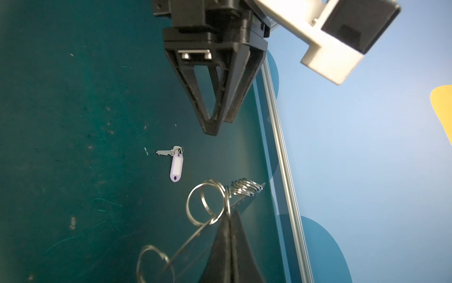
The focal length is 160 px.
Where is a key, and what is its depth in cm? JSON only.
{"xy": [162, 152], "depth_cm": 27.8}
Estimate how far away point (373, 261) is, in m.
0.441
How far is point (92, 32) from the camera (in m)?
0.234
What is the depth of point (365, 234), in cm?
46.1
